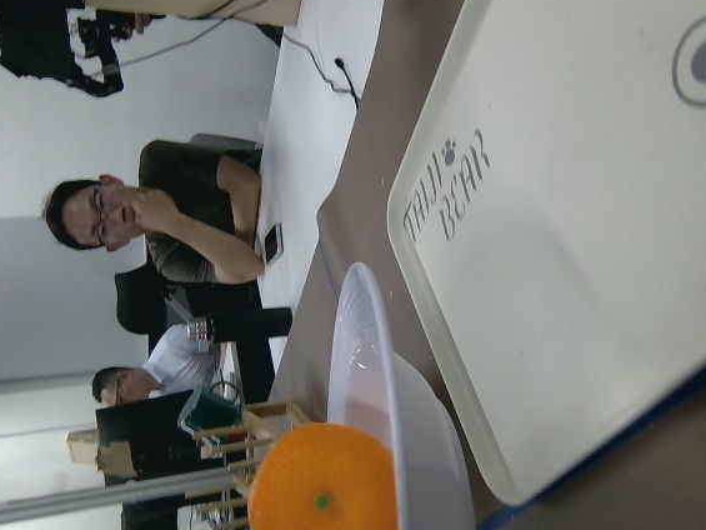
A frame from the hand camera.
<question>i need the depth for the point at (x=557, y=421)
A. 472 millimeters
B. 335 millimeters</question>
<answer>B.</answer>
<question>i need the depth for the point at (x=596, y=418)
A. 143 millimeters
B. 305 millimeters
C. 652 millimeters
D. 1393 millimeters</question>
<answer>B.</answer>
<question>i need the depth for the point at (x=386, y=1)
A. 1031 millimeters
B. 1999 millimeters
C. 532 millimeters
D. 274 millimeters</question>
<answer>C.</answer>
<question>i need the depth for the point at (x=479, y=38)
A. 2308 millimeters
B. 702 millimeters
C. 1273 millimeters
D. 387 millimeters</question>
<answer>D.</answer>
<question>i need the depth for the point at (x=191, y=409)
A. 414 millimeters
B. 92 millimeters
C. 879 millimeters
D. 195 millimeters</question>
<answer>C.</answer>
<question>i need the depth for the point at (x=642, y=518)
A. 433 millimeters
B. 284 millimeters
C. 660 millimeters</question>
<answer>B.</answer>
